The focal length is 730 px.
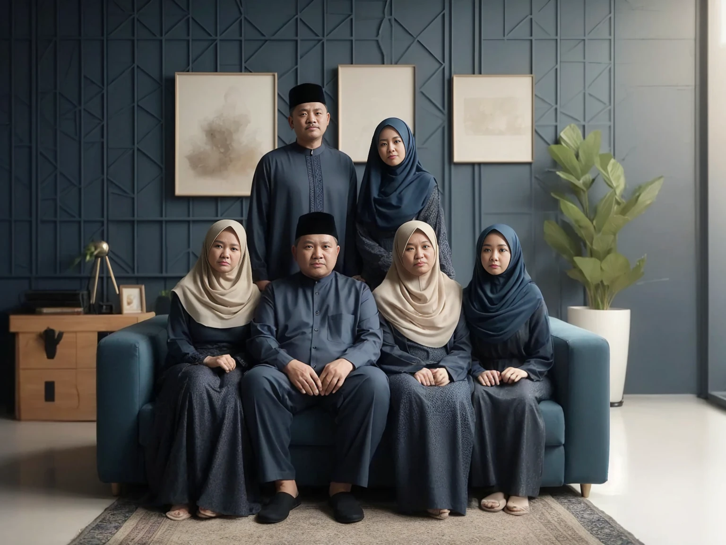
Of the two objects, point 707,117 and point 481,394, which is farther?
point 707,117

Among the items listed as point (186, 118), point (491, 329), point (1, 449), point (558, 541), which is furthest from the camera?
point (186, 118)

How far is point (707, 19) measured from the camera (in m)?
4.54

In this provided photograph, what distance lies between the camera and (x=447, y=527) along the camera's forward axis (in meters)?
2.46

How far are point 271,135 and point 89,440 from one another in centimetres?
207

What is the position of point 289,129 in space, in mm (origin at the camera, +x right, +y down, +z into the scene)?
(-457, -896, 4555)

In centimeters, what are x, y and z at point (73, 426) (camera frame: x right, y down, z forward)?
(-159, 85, 401)

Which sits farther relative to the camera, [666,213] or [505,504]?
[666,213]

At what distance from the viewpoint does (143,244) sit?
4.57 meters

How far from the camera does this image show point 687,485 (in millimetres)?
2953

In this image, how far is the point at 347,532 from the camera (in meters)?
2.41

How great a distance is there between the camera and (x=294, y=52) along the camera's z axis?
4555mm

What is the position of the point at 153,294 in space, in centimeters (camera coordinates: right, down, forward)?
(-132, 14, 458)

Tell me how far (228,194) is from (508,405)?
2499 mm

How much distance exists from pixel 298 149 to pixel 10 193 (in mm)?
2262

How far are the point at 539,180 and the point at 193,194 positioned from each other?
2.18 metres

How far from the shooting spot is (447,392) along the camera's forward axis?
8.70 ft

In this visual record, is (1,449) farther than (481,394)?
Yes

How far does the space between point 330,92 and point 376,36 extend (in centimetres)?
46

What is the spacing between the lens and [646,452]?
344cm

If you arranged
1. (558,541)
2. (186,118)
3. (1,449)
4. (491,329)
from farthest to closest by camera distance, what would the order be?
(186,118)
(1,449)
(491,329)
(558,541)

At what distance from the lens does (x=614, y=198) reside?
4273 millimetres

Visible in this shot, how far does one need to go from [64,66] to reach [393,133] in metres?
2.54
